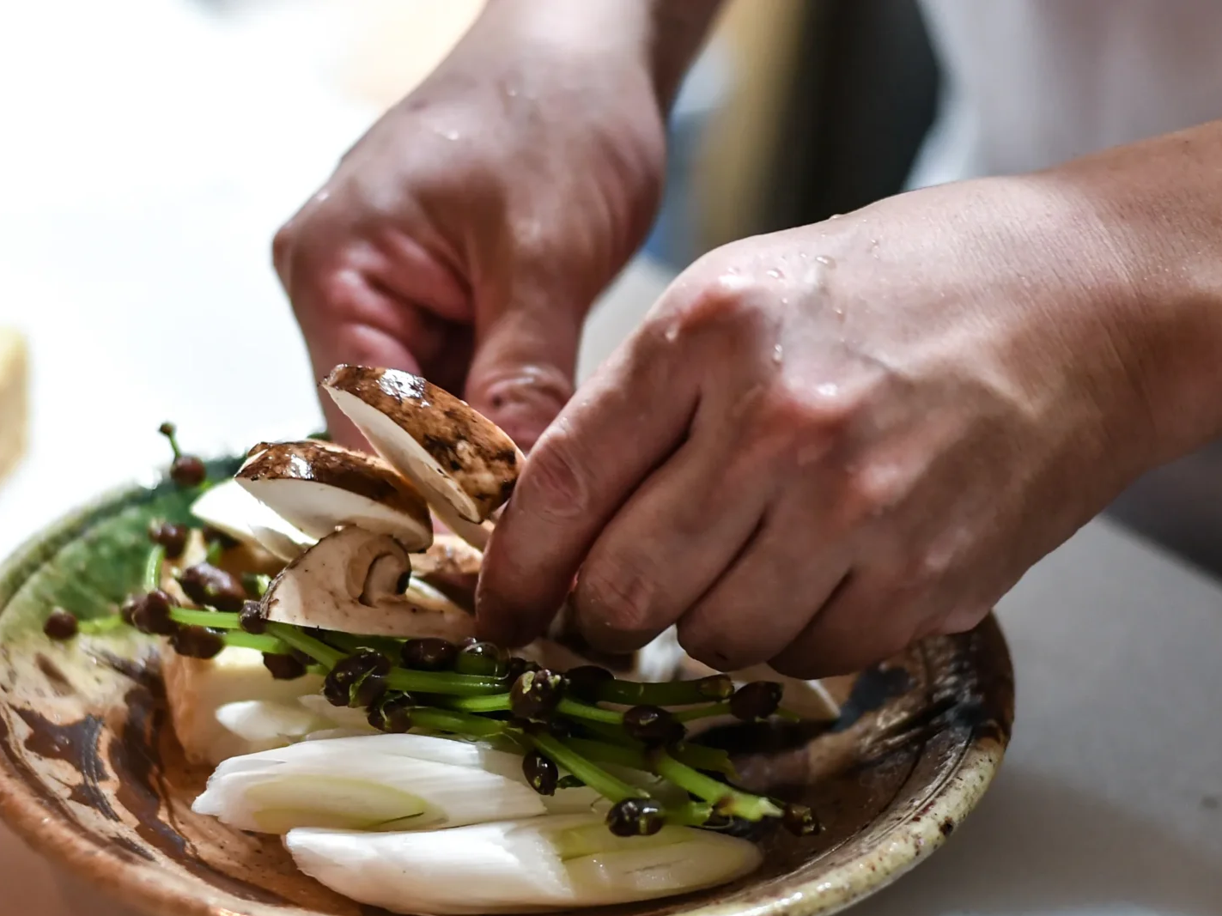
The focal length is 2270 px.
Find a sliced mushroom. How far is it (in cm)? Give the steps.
Pixel: (361, 590)
Endpoints: (277, 575), (475, 621)
Apparent size = sqrt((475 - 277)^2 + (621 - 575)^2) = 203 px
Real size ≈ 4.3 cm
Distance = focal length * real size / apparent size = 2270 * 4.3 / 203 = 48.1 cm
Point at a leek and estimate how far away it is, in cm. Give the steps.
Pixel: (518, 864)
Endpoints: (300, 867), (759, 860)
Apparent size = sqrt((759 - 300)^2 + (867 - 860)^2) = 459 px
Real size ≈ 9.0 cm
Distance = focal length * real size / apparent size = 2270 * 9.0 / 459 = 44.5 cm
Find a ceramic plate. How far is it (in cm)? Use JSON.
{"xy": [256, 898], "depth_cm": 43.7}
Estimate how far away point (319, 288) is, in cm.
56.2
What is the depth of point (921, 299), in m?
0.45
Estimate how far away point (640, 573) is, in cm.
46.6
